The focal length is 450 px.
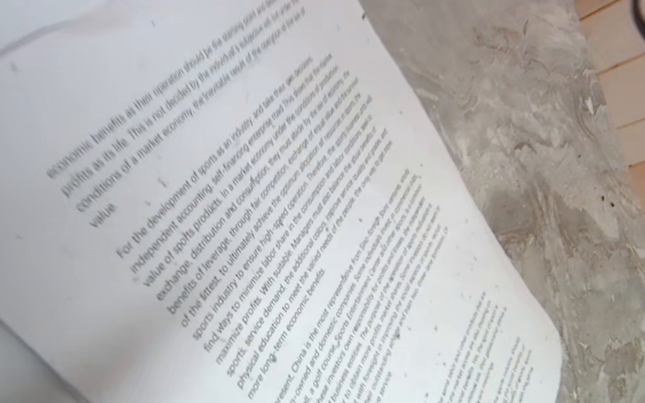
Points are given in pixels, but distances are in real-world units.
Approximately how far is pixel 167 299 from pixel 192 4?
0.104 m

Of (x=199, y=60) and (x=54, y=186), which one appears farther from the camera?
(x=199, y=60)

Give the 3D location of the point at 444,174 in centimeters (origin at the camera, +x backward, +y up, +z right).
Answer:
(-26.8, 1.3, 6.7)

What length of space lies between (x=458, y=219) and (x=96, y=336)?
0.208m

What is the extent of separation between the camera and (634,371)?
0.444 m

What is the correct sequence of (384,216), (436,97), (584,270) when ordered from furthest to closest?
(584,270), (436,97), (384,216)

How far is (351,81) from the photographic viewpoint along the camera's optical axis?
9.03 inches

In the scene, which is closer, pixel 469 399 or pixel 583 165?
pixel 469 399

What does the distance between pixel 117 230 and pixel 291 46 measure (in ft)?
0.374

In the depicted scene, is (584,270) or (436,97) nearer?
(436,97)

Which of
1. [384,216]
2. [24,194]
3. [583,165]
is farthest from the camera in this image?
[583,165]

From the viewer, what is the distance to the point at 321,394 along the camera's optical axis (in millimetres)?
168

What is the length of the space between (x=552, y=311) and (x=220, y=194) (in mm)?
287

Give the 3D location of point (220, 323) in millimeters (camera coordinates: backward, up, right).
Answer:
(-145, -39, -35)

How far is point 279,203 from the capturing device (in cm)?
17.6

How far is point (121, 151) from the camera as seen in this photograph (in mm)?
135

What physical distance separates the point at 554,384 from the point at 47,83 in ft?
1.090

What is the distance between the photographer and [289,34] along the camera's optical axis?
0.672 ft

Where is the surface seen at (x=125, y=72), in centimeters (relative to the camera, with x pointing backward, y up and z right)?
(-14.3, 3.9, -6.5)

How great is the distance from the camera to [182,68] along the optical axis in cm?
15.9

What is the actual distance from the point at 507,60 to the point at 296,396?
0.320 m

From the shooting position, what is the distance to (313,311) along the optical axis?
0.175 meters

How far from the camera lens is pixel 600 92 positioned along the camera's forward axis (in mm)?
564
